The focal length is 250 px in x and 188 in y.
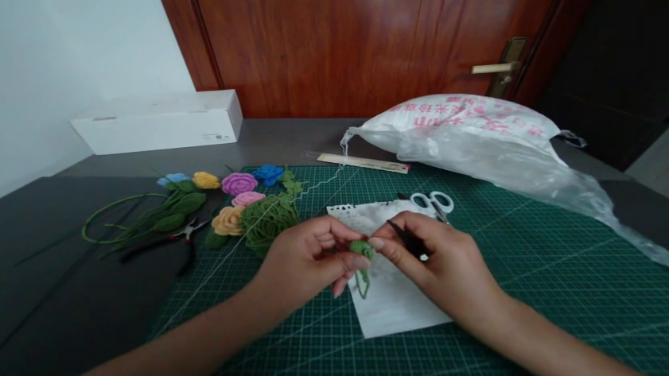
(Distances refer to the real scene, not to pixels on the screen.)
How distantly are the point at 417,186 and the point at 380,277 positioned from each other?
0.767 feet

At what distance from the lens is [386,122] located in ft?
1.49

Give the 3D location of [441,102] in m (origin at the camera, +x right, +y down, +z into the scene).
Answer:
(0.203, -0.212, 0.448)

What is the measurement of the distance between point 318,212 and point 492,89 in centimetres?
73.6

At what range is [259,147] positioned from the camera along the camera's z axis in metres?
0.64

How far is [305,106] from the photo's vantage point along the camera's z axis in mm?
792

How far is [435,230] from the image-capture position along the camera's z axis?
0.745ft

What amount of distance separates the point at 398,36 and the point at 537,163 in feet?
1.93

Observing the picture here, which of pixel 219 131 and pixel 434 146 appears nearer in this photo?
pixel 434 146

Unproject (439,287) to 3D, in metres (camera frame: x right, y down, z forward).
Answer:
(0.080, 0.098, 0.224)

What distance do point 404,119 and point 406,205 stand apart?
0.21 meters

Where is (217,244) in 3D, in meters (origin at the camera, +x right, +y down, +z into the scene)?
(-0.166, 0.104, 0.384)

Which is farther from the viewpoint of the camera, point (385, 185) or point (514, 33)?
point (514, 33)

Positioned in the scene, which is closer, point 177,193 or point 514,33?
point 177,193

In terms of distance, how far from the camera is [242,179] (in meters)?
0.45

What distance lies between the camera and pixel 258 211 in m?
0.36

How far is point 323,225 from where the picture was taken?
0.850 ft

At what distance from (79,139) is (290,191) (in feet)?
1.94

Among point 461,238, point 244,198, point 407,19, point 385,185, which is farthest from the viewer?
point 407,19

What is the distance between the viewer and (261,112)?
0.81m

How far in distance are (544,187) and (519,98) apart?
2.144 feet

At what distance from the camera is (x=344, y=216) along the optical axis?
1.394 feet

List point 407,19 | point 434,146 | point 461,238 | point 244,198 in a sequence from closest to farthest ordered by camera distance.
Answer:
1. point 461,238
2. point 434,146
3. point 244,198
4. point 407,19
